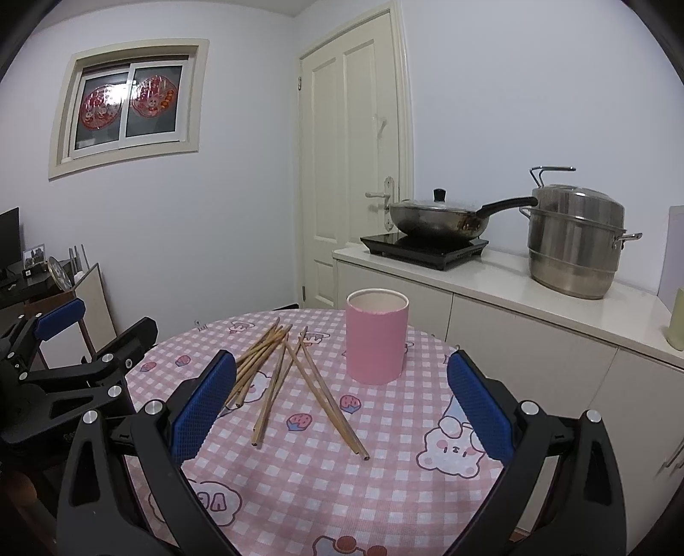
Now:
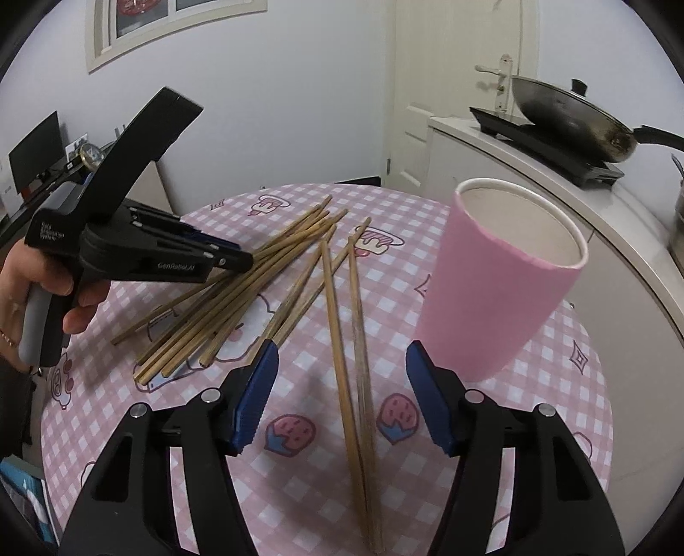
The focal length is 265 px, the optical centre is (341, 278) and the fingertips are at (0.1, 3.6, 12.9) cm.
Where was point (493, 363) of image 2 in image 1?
[387, 368]
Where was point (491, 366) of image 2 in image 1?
[389, 374]
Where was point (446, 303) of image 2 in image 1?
[355, 351]
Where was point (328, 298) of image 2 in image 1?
[297, 366]
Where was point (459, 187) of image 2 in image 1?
[348, 297]
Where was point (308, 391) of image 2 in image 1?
[301, 403]
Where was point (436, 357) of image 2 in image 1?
[360, 376]
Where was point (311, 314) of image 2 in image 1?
[290, 374]
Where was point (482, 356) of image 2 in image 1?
[381, 370]
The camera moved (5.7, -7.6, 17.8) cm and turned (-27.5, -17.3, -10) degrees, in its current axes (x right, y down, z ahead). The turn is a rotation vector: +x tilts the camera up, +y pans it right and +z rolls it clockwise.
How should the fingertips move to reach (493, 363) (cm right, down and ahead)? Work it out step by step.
Match in image 1: (387, 368)
Lens distortion: significant, but it mostly cancels in the depth
With the camera's turn undone = (387, 368) rotated by (27.5, 17.3, 10) degrees = (467, 253)
Shift in y = 253 - 363 = -110 px
Pixels from centre = 253 - 278 = -25 px
Depth = (focal length × move down - pixels from centre × move ahead) / shift = (265 × (-7.6) - (-25) × 17.8) / (-110) = (-2014 - (-445)) / (-110) = -1569 / (-110) = 14.3 cm
Right of the camera ≈ 9.8 cm
Down from the camera ≈ 5.4 cm
From the fingertips = (right, down, depth) - fingertips = (9.8, 5.4, 14.3) - (0.1, 3.6, 12.9) = (9.7, 1.8, 1.4) cm
Would the fingertips close on that exact spot? no
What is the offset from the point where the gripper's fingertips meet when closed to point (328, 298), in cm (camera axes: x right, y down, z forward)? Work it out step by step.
Match in image 1: (297, 366)
Lens distortion: too large to triangulate
Depth ≈ 20.7 cm
Right of the camera = (x - centre x) × depth / focal length = (328 - 341) × 20.7 / 265 = -1.0 cm
Down from the camera = (y - centre y) × depth / focal length = (298 - 278) × 20.7 / 265 = 1.6 cm
From the fingertips = (right, down, depth) - fingertips = (-1.0, 1.6, 20.7) - (0.1, 3.6, 12.9) = (-1.1, -2.0, 7.8) cm
Would the fingertips close on that exact spot? no
